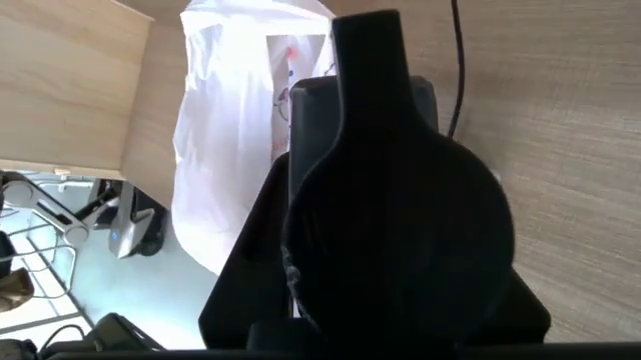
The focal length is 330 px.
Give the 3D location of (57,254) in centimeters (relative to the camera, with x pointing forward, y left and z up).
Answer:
(283.6, 229.1, -66.1)

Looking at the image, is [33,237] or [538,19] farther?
[33,237]

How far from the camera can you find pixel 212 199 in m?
0.411

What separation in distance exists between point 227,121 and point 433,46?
0.248 metres

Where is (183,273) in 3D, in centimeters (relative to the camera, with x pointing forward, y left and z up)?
(173.9, 72.3, -50.4)

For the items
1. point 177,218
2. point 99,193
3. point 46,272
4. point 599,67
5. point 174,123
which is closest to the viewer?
point 599,67

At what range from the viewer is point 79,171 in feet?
2.062

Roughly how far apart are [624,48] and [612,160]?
80mm

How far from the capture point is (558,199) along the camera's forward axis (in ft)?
0.781

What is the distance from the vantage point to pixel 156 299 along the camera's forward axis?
73.04 inches

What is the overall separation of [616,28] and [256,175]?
0.353 meters

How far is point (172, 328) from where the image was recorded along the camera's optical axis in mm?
1735

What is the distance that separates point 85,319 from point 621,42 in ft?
10.045

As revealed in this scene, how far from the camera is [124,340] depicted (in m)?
0.517

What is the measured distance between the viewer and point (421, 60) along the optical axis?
31.2 centimetres

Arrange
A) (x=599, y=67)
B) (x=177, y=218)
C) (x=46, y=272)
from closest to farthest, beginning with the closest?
(x=599, y=67) → (x=177, y=218) → (x=46, y=272)

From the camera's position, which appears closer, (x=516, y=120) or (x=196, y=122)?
(x=516, y=120)

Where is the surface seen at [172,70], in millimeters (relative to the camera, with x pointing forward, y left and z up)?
(552, 248, 185)

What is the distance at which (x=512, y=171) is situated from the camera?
0.842 feet

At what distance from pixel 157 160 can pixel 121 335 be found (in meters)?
0.290

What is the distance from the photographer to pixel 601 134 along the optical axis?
229 mm

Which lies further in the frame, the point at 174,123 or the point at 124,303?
the point at 124,303

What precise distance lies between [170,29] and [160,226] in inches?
57.69
